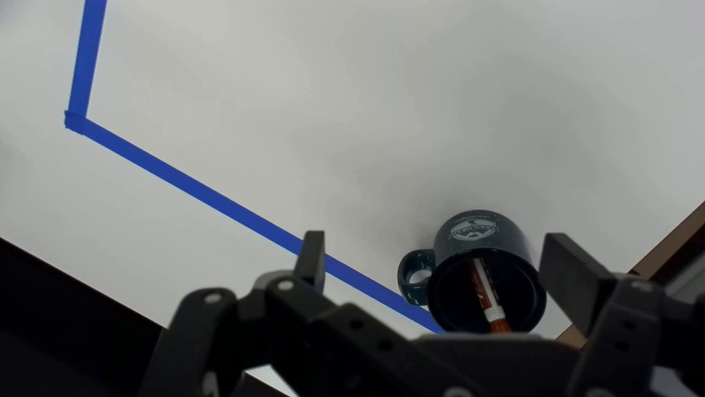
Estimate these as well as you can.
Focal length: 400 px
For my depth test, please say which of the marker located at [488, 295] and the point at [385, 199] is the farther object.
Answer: point at [385, 199]
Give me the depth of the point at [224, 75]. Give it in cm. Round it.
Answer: 42
